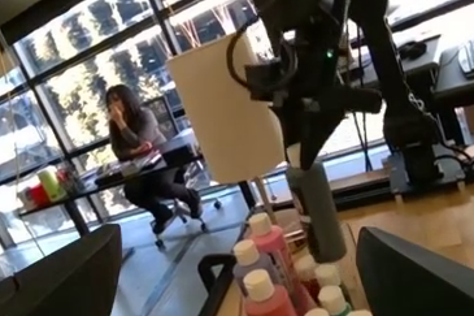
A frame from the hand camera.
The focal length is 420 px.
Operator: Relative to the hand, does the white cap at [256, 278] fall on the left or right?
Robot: right
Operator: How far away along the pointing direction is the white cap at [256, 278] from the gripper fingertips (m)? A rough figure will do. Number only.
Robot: 0.28
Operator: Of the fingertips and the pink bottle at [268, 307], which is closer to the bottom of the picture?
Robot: the pink bottle at [268, 307]
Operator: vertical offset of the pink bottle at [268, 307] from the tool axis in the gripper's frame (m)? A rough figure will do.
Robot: 0.23 down
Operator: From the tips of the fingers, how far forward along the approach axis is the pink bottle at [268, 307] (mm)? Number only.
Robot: 263
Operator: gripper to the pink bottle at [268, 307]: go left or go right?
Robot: right
